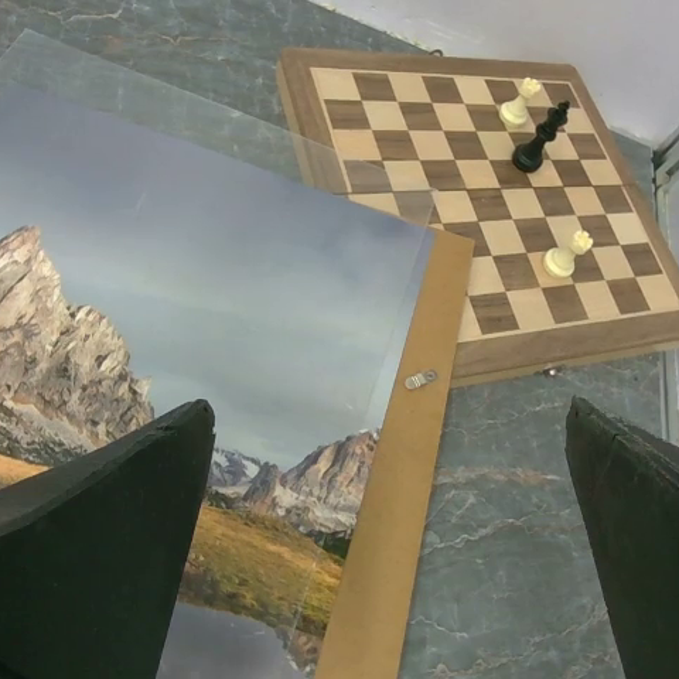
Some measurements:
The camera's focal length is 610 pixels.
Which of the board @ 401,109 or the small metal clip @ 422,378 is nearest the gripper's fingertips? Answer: small metal clip
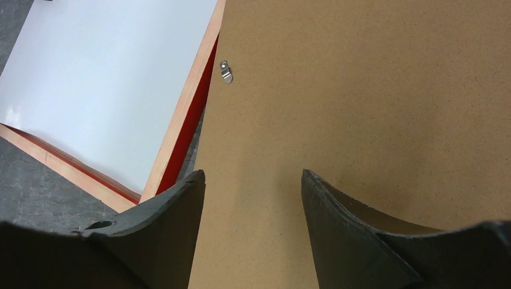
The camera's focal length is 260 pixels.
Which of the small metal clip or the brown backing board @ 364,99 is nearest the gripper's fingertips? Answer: brown backing board
